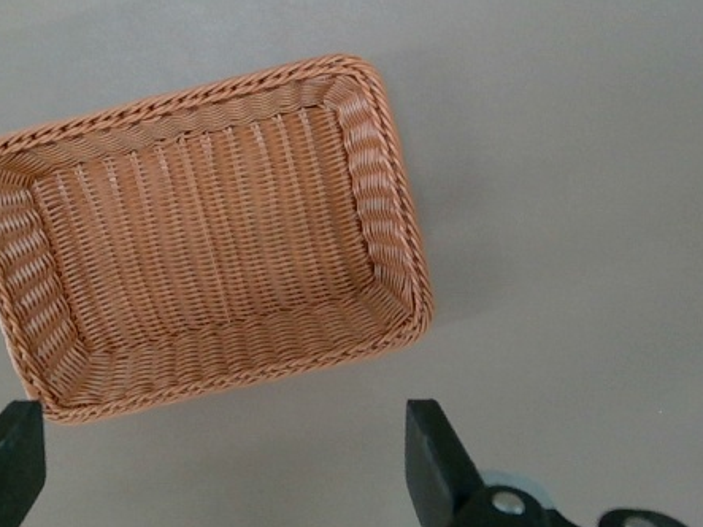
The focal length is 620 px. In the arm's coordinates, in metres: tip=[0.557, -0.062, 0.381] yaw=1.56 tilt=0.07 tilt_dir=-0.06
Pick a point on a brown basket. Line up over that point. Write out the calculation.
Brown basket: pixel (213, 237)
Spot straight below the gripper: (254, 184)
Gap right in the picture ≈ -0.038 m
Gap up in the picture ≈ -0.046 m
Picture right, in the arm's axes = (cos(yaw), sin(yaw)) = (cos(1.56), sin(1.56)) = (0.011, 1.000)
Picture up, in the arm's axes = (-sin(yaw), cos(yaw)) = (-1.000, 0.011)
Move = gap right × picture right + gap up × picture up = -0.038 × (0.011, 1.000) + (-0.046) × (-1.000, 0.011) = (0.046, -0.039) m
Goal = tip + move = (0.557, -0.062) + (0.046, -0.039) = (0.603, -0.101) m
Distance to move = √(0.046² + (-0.039)²) = 0.060 m
Already lined up (within 0.02 m)? 0.060 ≥ 0.02, so no
